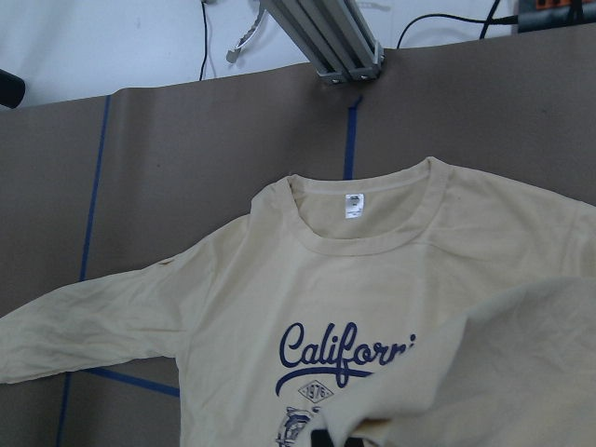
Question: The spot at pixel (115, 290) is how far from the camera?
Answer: 584 millimeters

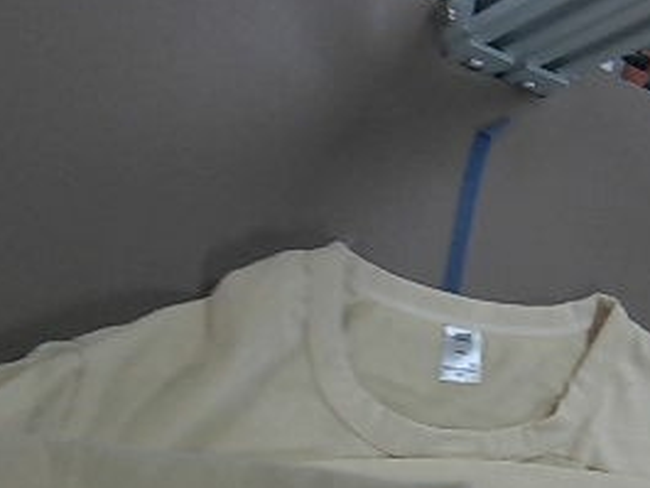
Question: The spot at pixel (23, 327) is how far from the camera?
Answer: 447 millimeters

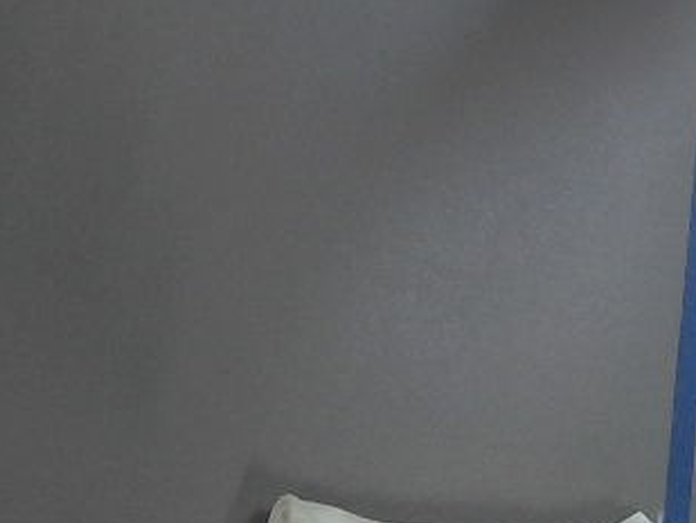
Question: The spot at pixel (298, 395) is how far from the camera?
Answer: 300 millimeters

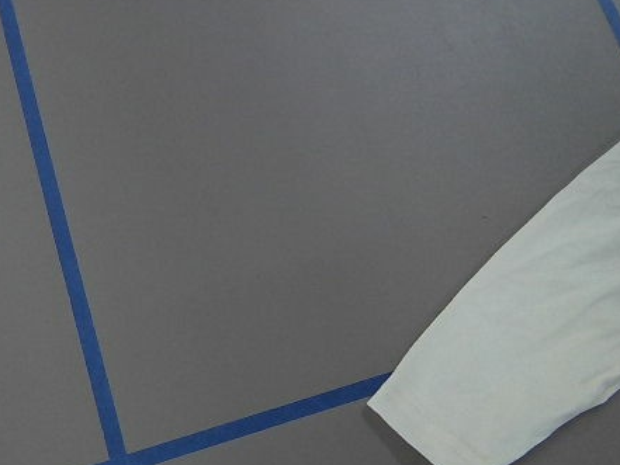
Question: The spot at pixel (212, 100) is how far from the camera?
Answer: 422 millimeters

